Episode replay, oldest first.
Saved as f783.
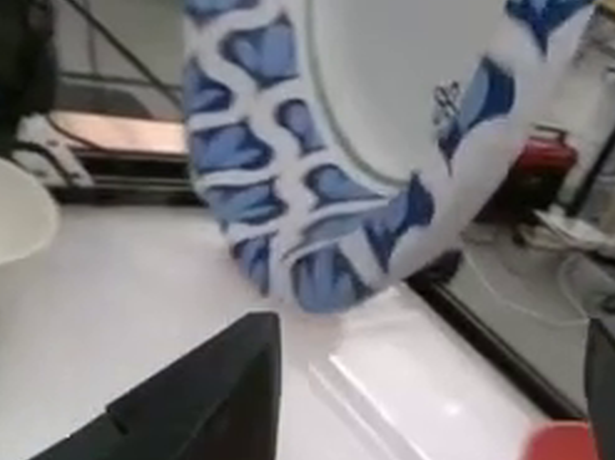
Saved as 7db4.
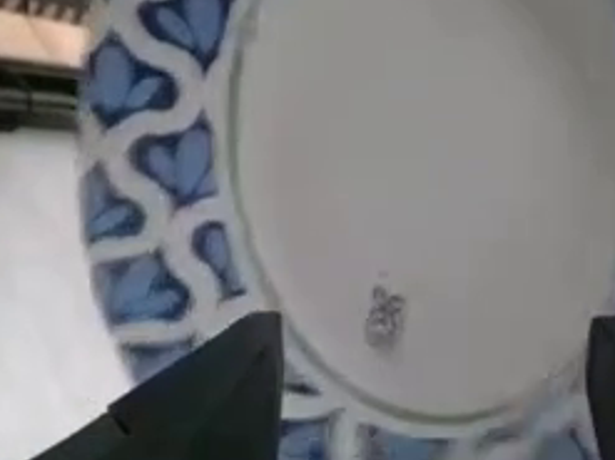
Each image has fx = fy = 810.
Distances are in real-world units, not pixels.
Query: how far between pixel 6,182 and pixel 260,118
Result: 454 mm
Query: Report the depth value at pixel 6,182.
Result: 607 mm
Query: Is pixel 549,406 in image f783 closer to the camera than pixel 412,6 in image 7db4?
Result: no
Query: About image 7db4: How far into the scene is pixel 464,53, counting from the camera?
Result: 170 mm
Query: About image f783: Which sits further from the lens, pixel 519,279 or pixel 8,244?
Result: pixel 519,279
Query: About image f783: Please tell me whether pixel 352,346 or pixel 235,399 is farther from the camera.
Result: pixel 352,346
